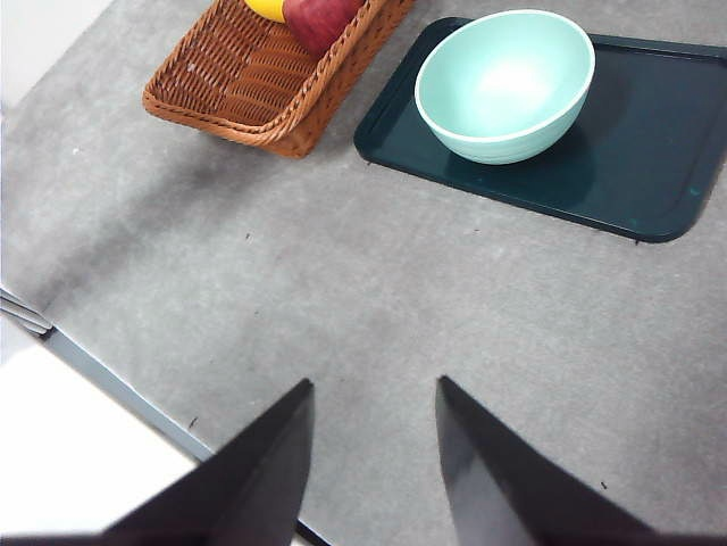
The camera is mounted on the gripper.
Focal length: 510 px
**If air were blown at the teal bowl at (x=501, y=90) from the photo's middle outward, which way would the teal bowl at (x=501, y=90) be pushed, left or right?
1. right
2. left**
1

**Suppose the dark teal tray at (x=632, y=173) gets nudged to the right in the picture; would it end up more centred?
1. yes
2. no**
2

